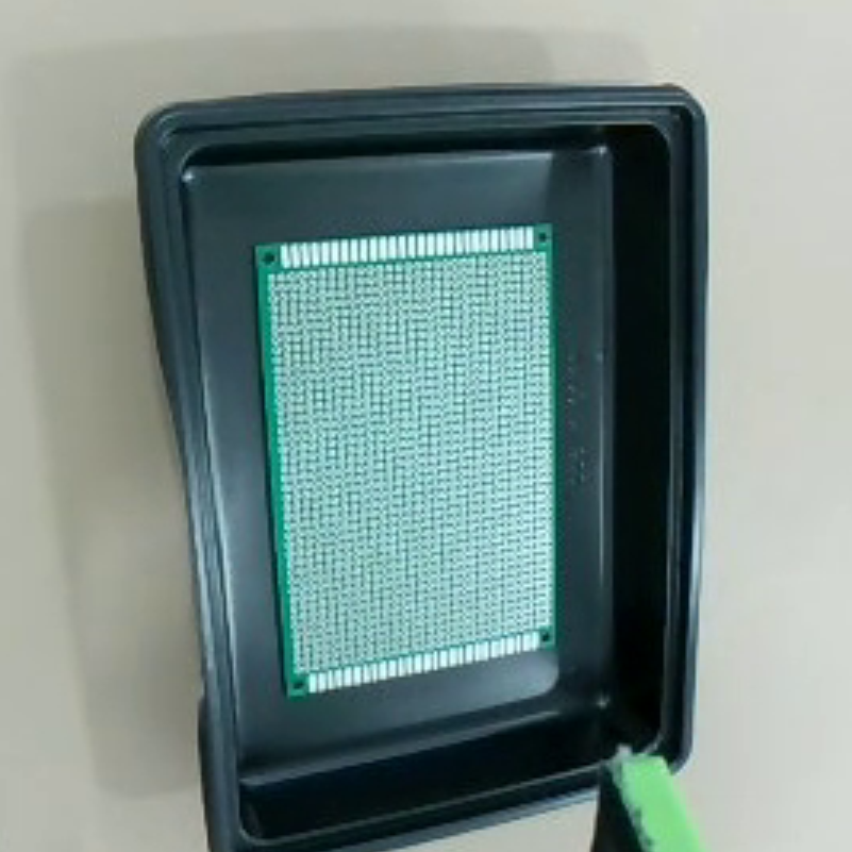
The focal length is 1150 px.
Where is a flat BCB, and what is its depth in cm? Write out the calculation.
Pixel: (416, 461)
Opposite edges: (402, 233), (429, 672)
Apparent size = sqrt((429 - 402)**2 + (672 - 233)**2) = 440 px
Actual size ~ 12.0 cm
Distance from the camera = focal length * actual size / apparent size = 1150 * 12.0 / 440 = 31.4 cm
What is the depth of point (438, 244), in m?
0.28
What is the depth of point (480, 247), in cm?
28.7
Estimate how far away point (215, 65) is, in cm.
26.4
